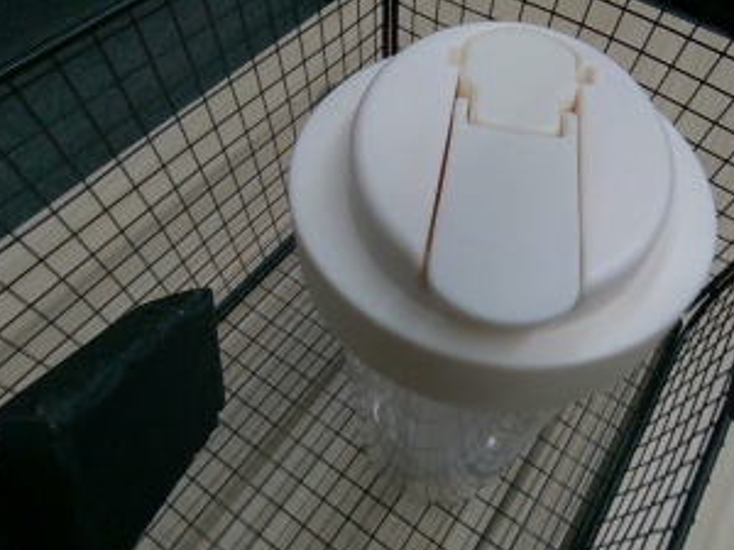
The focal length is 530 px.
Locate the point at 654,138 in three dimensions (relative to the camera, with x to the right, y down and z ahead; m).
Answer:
(0.052, -0.025, 0.090)

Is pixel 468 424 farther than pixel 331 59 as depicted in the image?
No

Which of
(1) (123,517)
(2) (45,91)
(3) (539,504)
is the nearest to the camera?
(1) (123,517)

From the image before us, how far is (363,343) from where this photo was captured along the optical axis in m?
0.095

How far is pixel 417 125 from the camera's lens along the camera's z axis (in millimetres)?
94

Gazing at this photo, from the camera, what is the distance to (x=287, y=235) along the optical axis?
31.8 cm

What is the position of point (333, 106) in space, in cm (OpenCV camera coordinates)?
(-0.7, -3.5, 11.1)

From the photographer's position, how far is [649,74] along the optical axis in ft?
1.237

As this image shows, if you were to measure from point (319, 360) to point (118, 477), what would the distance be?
0.212 metres

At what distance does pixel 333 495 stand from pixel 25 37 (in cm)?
164.0

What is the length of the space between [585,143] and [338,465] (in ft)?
0.660

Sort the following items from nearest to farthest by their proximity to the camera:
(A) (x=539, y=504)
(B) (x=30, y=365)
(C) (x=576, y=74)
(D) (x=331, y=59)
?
(C) (x=576, y=74) < (A) (x=539, y=504) < (B) (x=30, y=365) < (D) (x=331, y=59)

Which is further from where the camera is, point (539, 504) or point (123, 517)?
point (539, 504)

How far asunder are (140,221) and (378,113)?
26.4 centimetres

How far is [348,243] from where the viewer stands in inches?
3.64

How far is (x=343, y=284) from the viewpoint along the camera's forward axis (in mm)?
90

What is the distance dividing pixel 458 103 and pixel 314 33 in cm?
35.8

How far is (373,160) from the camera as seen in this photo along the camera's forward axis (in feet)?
0.294

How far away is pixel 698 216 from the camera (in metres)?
0.093

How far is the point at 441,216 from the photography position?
83 millimetres

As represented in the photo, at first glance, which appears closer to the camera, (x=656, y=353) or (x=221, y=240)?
(x=656, y=353)

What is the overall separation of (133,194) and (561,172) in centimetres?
30.2

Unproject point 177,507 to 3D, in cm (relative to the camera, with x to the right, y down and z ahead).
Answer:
(-8.3, 10.3, 24.6)
